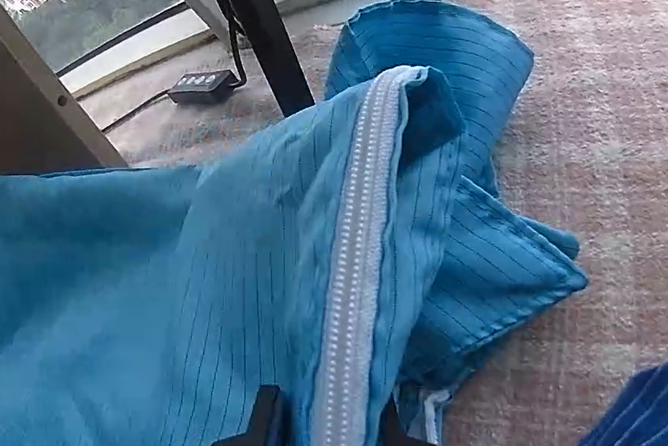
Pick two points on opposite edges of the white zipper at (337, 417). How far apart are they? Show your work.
True size ≈ 1.1 cm
Opposite edges: (309, 414), (365, 421)
Size in the image = √((365 − 309)² + (421 − 414)²) = 56 px
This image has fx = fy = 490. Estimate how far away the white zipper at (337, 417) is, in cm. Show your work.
Distance from the camera = focal length × true size / size in the image = 490 × 1.1 / 56 = 9.6 cm
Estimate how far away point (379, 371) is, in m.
0.100
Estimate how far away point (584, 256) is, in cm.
14.8
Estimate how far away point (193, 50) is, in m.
0.357
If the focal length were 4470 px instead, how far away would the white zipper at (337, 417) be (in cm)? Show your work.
Distance from the camera = focal length × true size / size in the image = 4470 × 1.1 / 56 = 87.8 cm
